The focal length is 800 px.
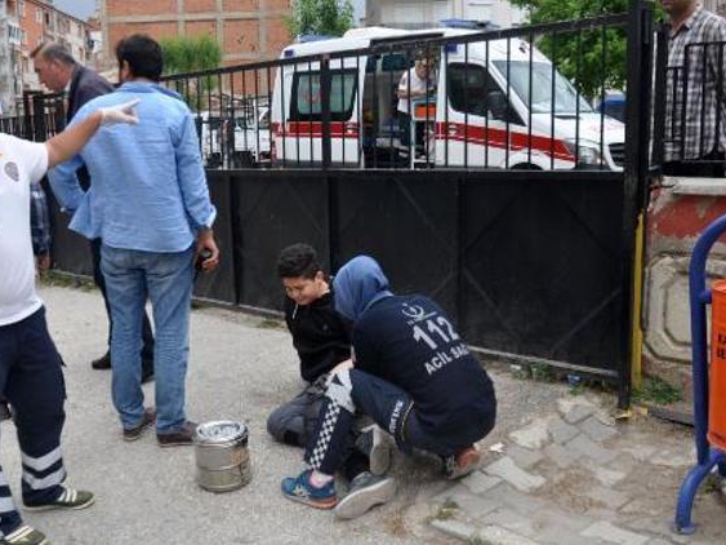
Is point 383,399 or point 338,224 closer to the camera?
point 383,399

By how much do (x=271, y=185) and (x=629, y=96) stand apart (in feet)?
9.88

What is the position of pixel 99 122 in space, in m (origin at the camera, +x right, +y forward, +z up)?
(-1.04, 3.13, 0.60)

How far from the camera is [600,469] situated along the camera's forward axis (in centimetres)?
378

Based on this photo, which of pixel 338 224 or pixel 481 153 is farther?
pixel 481 153

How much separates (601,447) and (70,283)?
19.6 feet

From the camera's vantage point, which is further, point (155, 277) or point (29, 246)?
point (155, 277)

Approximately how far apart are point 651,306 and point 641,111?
104 centimetres

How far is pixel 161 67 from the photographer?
12.7 feet

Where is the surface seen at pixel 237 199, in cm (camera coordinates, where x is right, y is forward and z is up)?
(-103, 655, 60)

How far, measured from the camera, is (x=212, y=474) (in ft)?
11.6

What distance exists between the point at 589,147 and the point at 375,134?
235 centimetres

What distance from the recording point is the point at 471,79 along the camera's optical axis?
24.0 ft

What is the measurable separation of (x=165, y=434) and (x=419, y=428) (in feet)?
4.66

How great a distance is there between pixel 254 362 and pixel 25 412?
2335mm

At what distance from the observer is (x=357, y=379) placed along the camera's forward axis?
340 cm

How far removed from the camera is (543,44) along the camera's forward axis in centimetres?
1296

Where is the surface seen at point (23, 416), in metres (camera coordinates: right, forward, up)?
(-1.36, 3.16, -0.58)

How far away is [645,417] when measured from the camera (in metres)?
4.26

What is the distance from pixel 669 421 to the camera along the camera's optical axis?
4211 mm

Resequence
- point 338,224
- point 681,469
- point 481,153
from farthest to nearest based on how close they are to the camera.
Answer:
point 481,153, point 338,224, point 681,469

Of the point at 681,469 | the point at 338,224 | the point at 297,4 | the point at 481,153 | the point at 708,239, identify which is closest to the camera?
the point at 708,239

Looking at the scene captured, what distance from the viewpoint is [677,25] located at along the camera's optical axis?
5007 mm
